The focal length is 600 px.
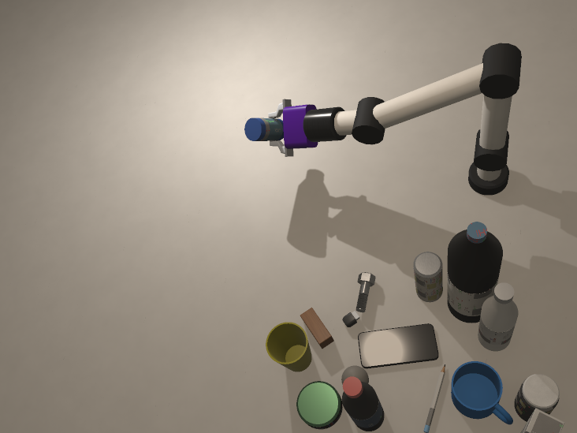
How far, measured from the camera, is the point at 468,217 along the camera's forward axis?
1280 millimetres

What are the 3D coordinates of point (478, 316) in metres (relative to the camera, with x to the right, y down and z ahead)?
(0.361, 0.191, 1.140)

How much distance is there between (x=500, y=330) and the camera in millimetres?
1027

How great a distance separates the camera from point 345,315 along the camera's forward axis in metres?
1.217

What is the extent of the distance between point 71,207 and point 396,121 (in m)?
0.886

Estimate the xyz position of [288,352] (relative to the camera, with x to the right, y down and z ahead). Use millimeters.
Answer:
(1, 279, 1221)

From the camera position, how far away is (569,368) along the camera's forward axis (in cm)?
109.1

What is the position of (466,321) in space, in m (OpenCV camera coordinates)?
(0.347, 0.205, 1.168)

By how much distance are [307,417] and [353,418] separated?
12.4 centimetres

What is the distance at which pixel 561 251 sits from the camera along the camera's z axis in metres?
1.199

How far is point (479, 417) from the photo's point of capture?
1073 millimetres

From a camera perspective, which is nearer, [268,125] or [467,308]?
[467,308]

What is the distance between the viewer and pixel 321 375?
3.897 ft

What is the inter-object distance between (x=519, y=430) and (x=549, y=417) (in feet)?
0.679

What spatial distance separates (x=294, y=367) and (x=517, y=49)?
698 mm

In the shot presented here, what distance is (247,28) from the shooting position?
5.630ft

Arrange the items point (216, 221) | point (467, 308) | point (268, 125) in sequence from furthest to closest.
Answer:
1. point (216, 221)
2. point (268, 125)
3. point (467, 308)

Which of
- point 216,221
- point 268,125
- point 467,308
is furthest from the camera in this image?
point 216,221

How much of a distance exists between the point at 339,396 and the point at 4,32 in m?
1.632

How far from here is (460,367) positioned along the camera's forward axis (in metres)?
1.062

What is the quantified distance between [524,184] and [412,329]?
1.327ft

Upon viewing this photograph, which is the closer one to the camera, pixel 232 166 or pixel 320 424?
pixel 320 424

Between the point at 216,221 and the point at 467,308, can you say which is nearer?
the point at 467,308
